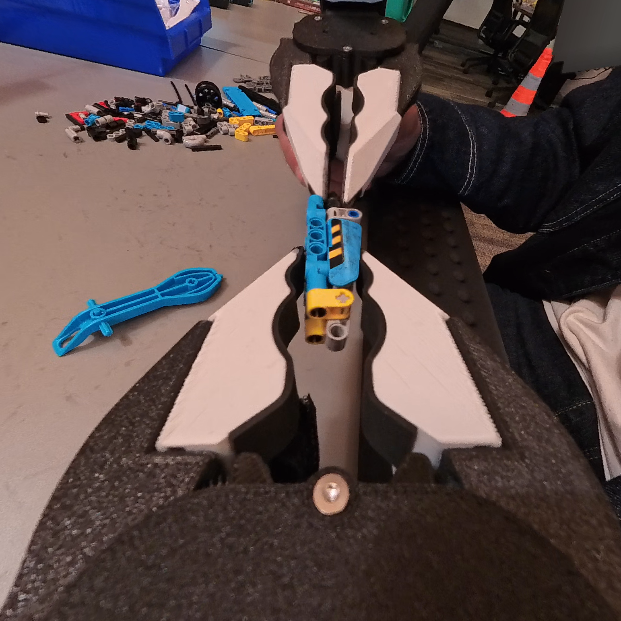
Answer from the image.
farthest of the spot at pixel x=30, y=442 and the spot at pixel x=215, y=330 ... spot at pixel x=30, y=442
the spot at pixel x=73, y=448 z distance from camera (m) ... 0.168
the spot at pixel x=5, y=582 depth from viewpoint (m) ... 0.141
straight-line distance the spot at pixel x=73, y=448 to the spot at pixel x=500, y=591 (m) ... 0.186
